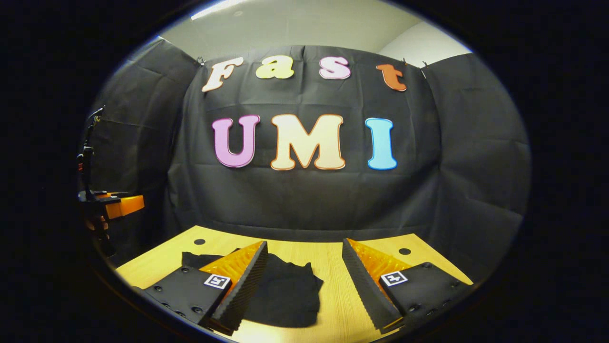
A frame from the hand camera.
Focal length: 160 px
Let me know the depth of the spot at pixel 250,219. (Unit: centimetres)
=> 82.1cm
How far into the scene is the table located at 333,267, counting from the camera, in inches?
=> 17.6in
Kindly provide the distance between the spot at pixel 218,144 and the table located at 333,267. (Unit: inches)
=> 34.1in
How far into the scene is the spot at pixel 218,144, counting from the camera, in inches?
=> 30.0in
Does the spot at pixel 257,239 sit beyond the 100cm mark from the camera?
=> no
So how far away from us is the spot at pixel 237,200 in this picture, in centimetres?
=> 80.6cm
